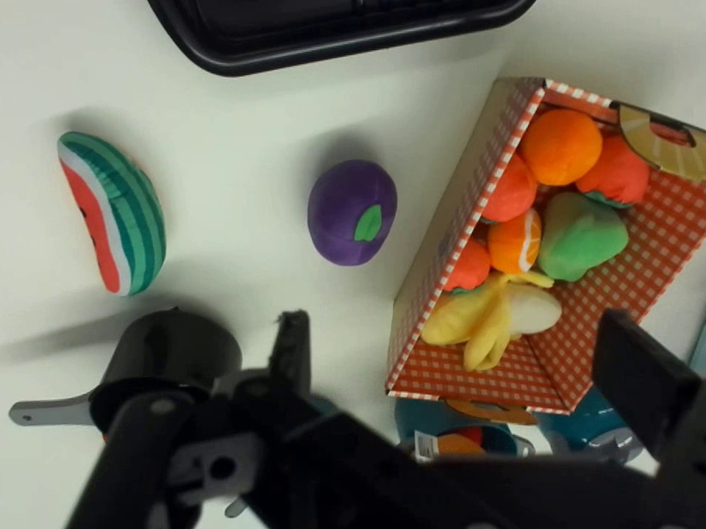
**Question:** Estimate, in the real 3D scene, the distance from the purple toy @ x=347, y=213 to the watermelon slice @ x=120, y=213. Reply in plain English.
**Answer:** A straight line from the purple toy to the watermelon slice would be 16 cm long.

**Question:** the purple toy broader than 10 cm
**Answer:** no

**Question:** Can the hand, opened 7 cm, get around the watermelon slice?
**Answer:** yes

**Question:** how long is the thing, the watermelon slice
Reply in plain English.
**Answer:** The longest visible dimension of the watermelon slice is 12 cm.

